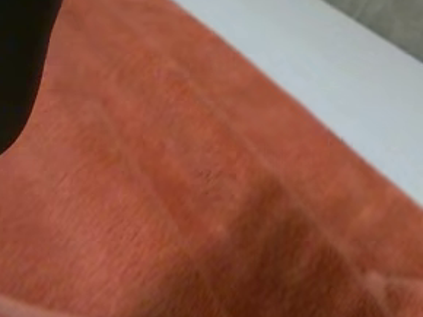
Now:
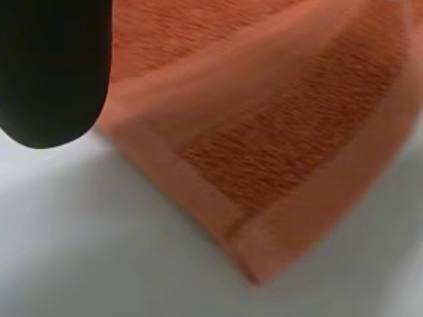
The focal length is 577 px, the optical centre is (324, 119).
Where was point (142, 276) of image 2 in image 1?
out of view
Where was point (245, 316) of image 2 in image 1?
out of view
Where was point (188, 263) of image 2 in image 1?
out of view
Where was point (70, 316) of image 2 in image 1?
out of view
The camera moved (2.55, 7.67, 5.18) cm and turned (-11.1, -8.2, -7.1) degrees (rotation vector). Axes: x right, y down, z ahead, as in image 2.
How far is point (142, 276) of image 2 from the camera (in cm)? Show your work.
Same point in image 1: out of view, so can't triangulate
Depth by eye ≈ 13.5 cm
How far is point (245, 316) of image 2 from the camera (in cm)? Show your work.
Same point in image 1: out of view, so can't triangulate
Depth by eye ≈ 14.0 cm
